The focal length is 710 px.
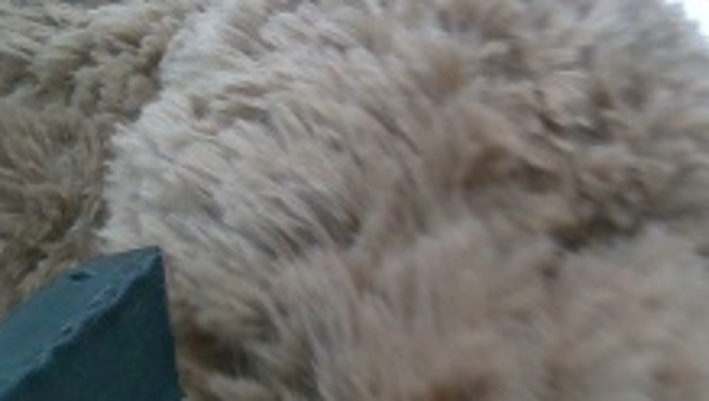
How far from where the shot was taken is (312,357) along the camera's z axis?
0.09 metres

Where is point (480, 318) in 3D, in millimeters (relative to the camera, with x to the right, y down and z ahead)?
(18, 17, 99)

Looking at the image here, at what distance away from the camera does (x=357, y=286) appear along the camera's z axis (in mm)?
94

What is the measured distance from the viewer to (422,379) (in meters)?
0.10

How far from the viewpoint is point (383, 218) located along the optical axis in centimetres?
9.6

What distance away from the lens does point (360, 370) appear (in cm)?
9.0

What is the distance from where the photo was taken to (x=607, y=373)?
104 mm

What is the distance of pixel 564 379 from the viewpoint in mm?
105

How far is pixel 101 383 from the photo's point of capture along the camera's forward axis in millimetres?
76

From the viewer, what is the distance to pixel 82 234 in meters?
0.19
